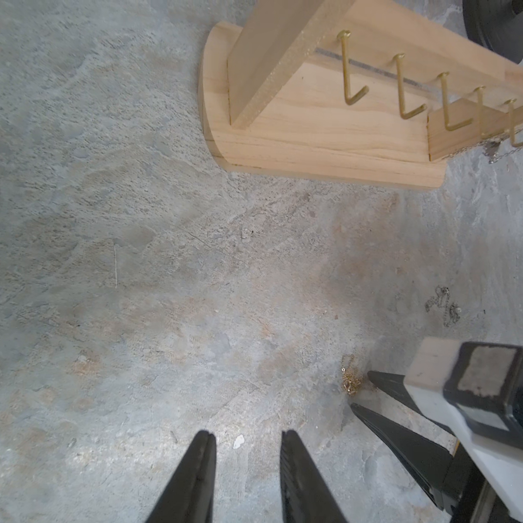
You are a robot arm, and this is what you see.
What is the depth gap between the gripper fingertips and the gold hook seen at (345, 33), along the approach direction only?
I'd say 4.3 in.
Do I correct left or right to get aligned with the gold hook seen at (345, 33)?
Right, no doubt.
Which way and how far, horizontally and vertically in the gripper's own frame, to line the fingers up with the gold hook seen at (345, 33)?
Go 1.8 in right and 4.8 in up.
